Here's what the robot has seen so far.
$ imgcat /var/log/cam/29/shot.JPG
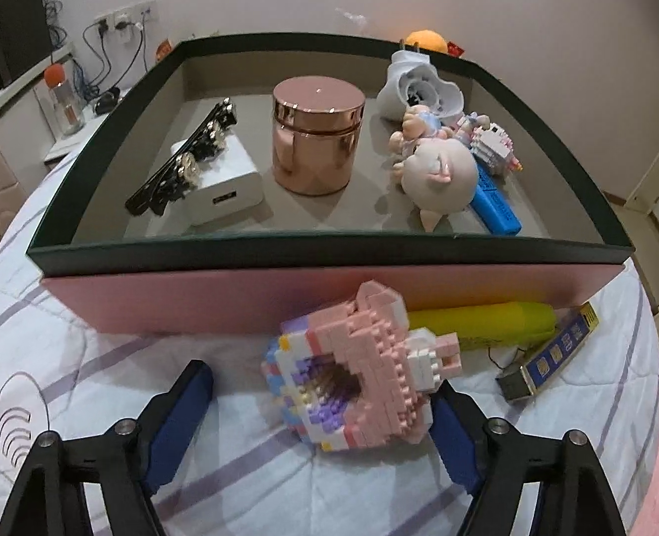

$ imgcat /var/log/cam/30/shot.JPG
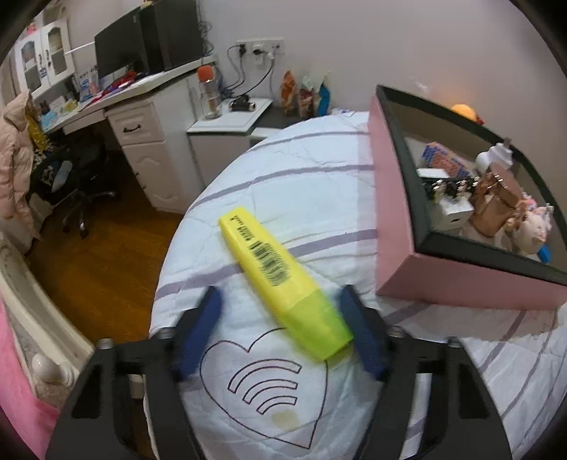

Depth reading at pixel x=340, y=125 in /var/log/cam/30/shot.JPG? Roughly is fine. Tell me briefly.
The depth is 236 millimetres.

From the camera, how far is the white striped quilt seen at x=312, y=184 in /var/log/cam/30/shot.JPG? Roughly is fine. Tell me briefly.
Depth: 167 millimetres.

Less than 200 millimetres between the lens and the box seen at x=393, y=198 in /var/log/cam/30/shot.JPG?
Yes

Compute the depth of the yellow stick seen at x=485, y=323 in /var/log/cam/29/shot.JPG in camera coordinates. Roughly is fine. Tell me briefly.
115 millimetres or so.

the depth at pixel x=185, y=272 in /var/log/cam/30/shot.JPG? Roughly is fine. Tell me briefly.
Pixel x=185, y=272 in /var/log/cam/30/shot.JPG sits about 123 millimetres away.

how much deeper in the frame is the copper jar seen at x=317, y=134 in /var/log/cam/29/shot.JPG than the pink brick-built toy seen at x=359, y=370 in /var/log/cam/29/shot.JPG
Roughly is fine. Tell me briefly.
by 50 millimetres

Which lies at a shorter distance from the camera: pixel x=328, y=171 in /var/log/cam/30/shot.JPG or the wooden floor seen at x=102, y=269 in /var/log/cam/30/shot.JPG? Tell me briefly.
Pixel x=328, y=171 in /var/log/cam/30/shot.JPG is nearer the lens.

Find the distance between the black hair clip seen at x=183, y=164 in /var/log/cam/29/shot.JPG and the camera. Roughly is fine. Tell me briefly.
It's about 116 millimetres away.

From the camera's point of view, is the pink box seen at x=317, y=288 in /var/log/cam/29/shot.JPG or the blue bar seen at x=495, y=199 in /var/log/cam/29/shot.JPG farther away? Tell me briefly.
The blue bar is further away.

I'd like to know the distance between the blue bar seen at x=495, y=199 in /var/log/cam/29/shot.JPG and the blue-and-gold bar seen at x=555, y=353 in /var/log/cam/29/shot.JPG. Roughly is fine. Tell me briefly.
The distance is about 99 millimetres.

